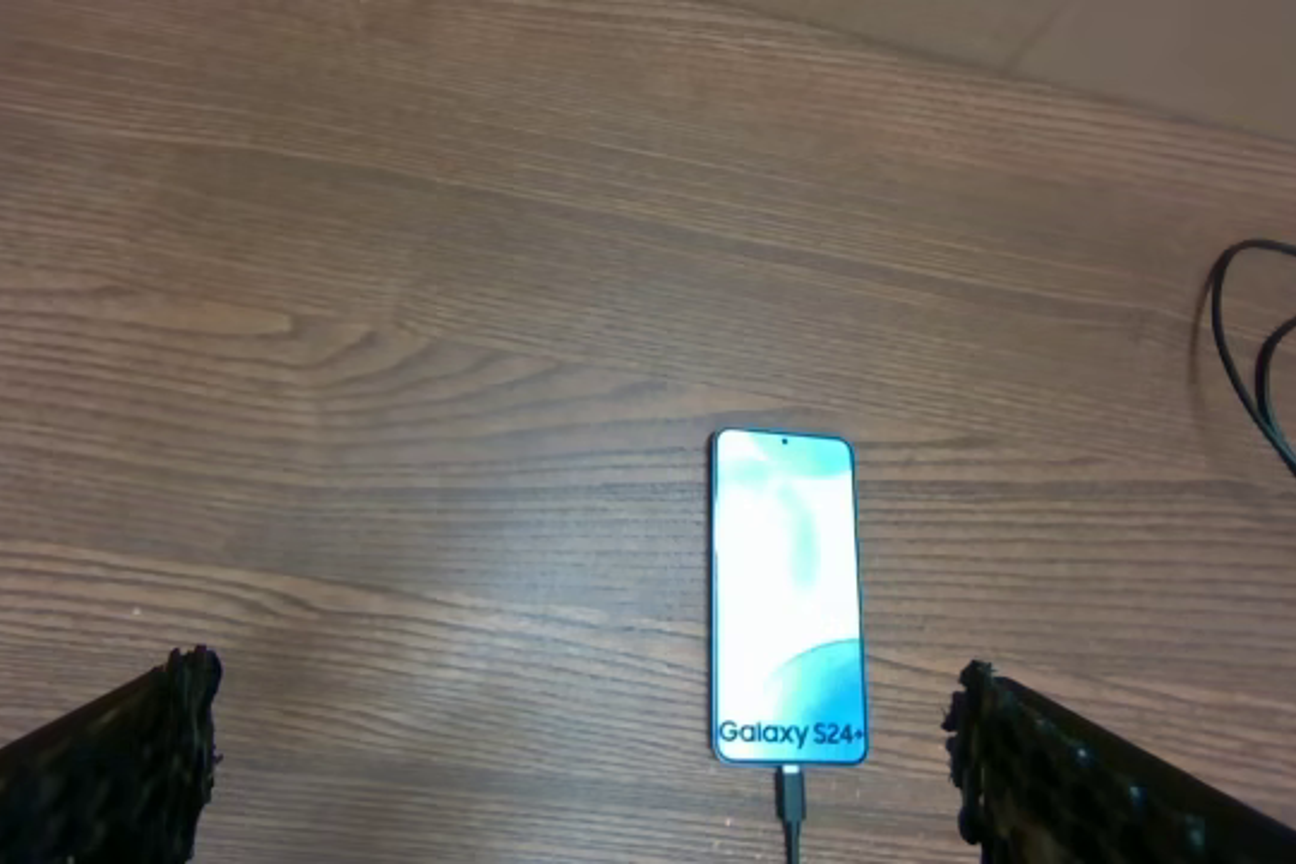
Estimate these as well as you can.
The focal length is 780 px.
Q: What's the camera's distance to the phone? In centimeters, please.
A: The camera is 36.6 cm from the phone.
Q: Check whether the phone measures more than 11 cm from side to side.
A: no
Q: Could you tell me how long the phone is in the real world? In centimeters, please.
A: I'd put the phone at 15.5 cm.
